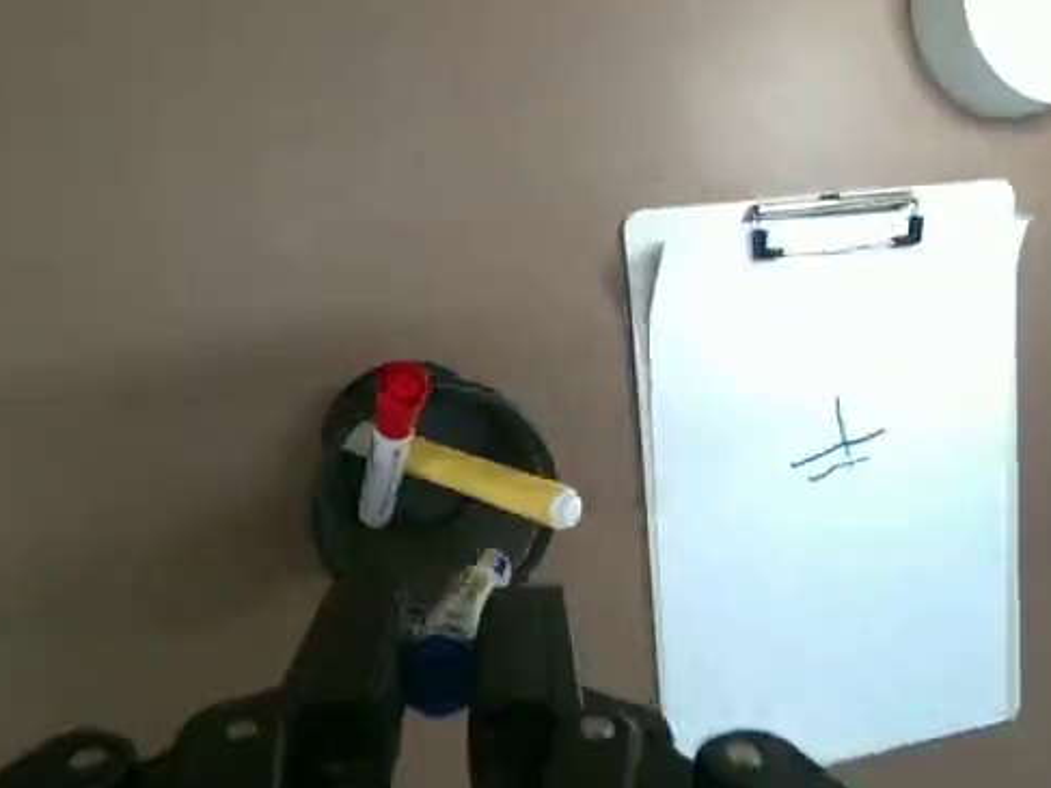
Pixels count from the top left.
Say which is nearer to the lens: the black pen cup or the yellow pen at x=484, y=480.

The yellow pen

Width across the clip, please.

3.0 cm

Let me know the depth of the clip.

42.0 cm

